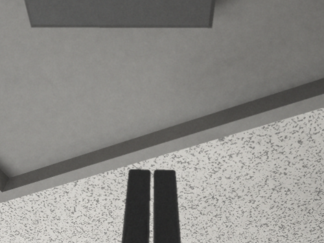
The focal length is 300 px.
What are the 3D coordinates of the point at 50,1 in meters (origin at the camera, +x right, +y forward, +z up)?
(-0.032, 0.083, 0.034)

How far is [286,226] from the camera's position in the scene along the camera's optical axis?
0.608 feet

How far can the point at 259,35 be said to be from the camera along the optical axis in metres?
0.106

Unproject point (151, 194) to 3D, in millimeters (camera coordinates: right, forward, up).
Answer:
(-6, 166, -40)

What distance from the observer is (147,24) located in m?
0.088

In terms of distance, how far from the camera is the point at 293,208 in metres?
0.175

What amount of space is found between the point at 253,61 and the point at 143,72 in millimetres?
42

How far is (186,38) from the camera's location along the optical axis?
0.350 ft

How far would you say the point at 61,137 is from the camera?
0.444 feet

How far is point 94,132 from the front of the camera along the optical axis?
134mm

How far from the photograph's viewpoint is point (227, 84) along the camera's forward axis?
119 millimetres

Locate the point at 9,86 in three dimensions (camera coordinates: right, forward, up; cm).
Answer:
(-6.1, 11.8, 1.4)

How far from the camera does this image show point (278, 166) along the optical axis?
0.153 meters
